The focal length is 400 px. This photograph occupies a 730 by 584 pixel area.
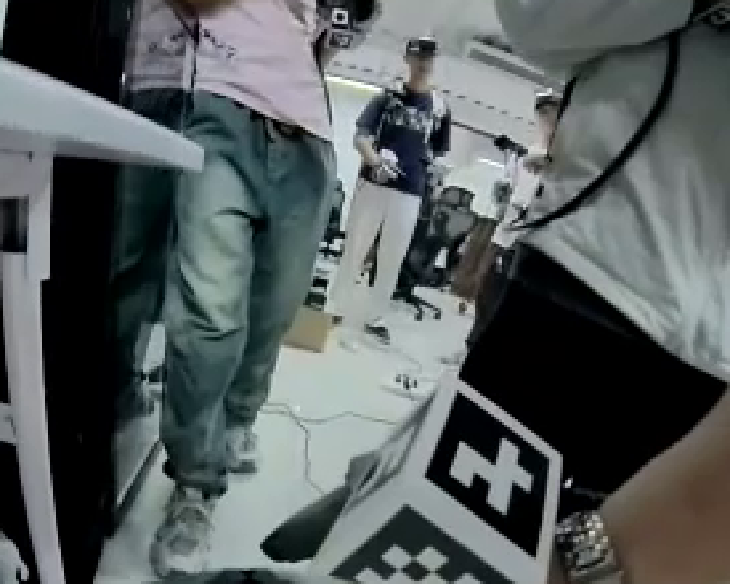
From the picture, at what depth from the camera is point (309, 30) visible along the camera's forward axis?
80.7cm

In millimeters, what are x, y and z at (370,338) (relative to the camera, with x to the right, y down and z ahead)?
(39, 292, 2596)

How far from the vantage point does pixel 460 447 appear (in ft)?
0.464

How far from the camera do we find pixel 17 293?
22.0cm

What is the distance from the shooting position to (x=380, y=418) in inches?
62.81

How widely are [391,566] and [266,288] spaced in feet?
2.587

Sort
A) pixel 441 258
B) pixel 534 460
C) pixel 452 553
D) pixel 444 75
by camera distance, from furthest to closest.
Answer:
pixel 444 75 > pixel 441 258 > pixel 534 460 > pixel 452 553

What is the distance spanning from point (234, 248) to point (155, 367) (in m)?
0.370

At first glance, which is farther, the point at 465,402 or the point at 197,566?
the point at 197,566

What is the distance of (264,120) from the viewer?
77.7cm

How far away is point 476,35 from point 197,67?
416.0 cm

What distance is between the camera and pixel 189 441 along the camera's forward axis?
689 millimetres

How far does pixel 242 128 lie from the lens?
74.7 centimetres

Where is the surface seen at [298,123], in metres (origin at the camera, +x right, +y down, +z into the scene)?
(-0.120, -0.346, 0.810)

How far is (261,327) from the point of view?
0.902 meters

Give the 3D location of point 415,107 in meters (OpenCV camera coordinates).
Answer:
(0.325, -1.078, 2.413)

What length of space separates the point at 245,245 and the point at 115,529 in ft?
2.169

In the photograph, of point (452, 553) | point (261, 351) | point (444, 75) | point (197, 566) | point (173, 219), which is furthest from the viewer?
point (444, 75)

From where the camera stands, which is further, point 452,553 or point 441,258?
point 441,258

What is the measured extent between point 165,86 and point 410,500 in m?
0.753

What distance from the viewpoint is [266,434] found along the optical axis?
3.976 feet

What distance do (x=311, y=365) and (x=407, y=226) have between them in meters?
1.153

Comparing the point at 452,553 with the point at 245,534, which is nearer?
the point at 452,553
